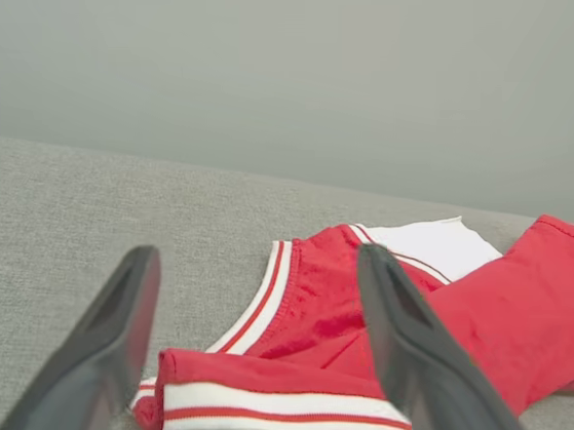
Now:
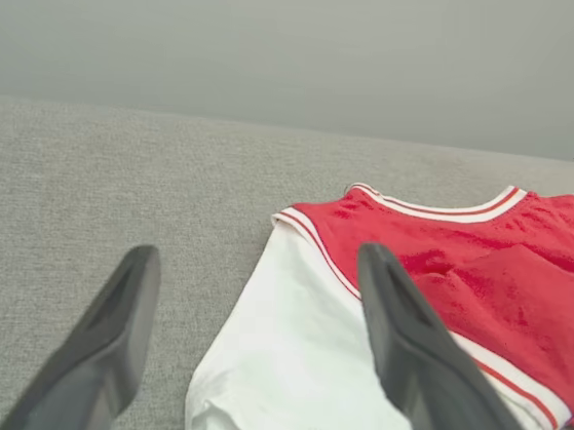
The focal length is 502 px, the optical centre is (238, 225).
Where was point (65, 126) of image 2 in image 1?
[151, 178]
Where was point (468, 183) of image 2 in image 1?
[507, 245]
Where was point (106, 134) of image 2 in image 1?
[185, 187]
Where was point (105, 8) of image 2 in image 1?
[179, 75]
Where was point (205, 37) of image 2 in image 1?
[266, 103]
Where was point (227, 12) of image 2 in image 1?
[286, 82]
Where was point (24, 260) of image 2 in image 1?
hidden
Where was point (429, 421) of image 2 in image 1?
on the gripper
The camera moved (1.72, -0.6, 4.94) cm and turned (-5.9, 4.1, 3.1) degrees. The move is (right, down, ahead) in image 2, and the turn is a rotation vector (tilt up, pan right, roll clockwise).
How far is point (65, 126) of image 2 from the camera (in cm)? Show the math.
In image 1: (151, 178)
Lens distortion: small
Without the rotation = (151, 178) rotated by (5.9, -4.1, -3.1) degrees = (108, 130)
Disparity in x = 108 - 65 = 43 px
Pixels from centre = 108 - 238 = -130 px
Depth = (focal length · move right - pixels from centre · move ahead) / disparity = (502 · 1.72 - (-130) · 4.94) / 43 = (863.44 - (-642.2)) / 43 = 1505.64 / 43 = 35.0 cm
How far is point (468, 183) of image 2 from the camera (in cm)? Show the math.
In image 1: (507, 245)
Lens distortion: small
Without the rotation = (507, 245) rotated by (5.9, -4.1, -3.1) degrees = (462, 180)
Disparity in x = 462 - 468 = -6 px, too small to triangulate
Estimated depth ≈ 42.4 cm
